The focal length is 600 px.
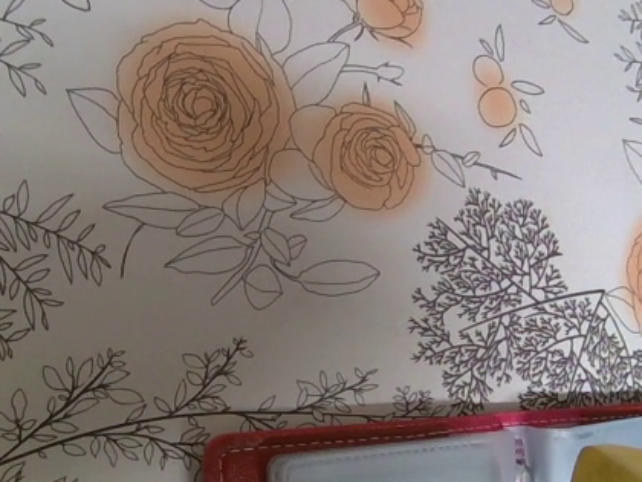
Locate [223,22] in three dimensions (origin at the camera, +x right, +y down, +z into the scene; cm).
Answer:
(-2.2, -5.0, 13.5)

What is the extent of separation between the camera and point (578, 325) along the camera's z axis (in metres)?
0.167

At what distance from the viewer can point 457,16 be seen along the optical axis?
0.163 meters

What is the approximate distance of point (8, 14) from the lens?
116 mm

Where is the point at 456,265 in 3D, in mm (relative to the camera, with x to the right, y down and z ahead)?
(34, 6, 153)

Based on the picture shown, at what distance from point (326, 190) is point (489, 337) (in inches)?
2.25

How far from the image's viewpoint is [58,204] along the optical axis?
116mm

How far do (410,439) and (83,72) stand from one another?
0.107 m

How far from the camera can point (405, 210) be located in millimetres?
149

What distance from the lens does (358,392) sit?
13.8 cm

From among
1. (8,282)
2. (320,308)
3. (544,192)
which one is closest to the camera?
(8,282)

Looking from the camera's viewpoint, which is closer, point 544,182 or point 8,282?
point 8,282

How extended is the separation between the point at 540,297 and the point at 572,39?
0.251ft

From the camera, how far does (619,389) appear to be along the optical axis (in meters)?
0.171

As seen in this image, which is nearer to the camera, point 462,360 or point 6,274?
point 6,274

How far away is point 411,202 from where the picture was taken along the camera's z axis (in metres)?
0.150

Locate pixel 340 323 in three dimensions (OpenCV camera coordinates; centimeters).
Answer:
(0.4, 1.9, 13.8)

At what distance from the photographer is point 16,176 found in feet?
0.371

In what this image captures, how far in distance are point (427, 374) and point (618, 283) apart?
6.8 centimetres

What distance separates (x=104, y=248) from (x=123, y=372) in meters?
0.025

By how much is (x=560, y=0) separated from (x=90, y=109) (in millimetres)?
137

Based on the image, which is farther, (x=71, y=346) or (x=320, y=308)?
(x=320, y=308)

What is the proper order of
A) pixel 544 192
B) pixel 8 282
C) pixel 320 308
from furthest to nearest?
pixel 544 192 > pixel 320 308 > pixel 8 282
